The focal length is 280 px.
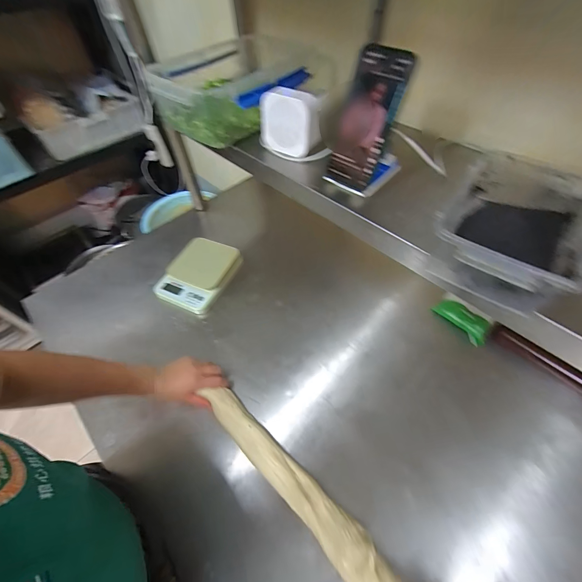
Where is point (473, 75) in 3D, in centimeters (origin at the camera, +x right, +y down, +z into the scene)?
(32.4, -38.3, 50.1)

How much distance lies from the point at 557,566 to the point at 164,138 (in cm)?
183.8

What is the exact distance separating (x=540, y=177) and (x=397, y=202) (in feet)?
0.592

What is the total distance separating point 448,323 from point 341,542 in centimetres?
47.4

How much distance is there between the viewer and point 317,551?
41.4 cm

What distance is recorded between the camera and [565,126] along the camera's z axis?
468 mm

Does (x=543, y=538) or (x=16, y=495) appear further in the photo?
(x=543, y=538)

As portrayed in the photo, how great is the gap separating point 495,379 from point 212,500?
0.576 m

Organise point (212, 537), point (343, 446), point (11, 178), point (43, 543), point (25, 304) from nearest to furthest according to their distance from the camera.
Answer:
point (43, 543)
point (212, 537)
point (343, 446)
point (25, 304)
point (11, 178)

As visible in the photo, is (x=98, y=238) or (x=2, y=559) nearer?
(x=2, y=559)

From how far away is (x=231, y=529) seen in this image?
1.428 feet

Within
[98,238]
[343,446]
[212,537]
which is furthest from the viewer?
[98,238]

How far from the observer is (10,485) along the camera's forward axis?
0.633 ft

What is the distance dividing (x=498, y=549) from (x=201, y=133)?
874 mm

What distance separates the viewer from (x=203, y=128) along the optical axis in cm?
51.5

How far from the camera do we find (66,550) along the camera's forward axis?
0.659 feet

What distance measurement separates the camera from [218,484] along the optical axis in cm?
46.6

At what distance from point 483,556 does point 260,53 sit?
1.078 metres

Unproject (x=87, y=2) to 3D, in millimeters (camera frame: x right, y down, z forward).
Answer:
(-850, -1208, 1180)

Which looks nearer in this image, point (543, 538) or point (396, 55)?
point (396, 55)

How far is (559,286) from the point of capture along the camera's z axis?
251 millimetres

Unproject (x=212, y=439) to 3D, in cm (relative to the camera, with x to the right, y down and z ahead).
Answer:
(-13.8, 26.1, 49.8)

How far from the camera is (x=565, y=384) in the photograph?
54.3 centimetres
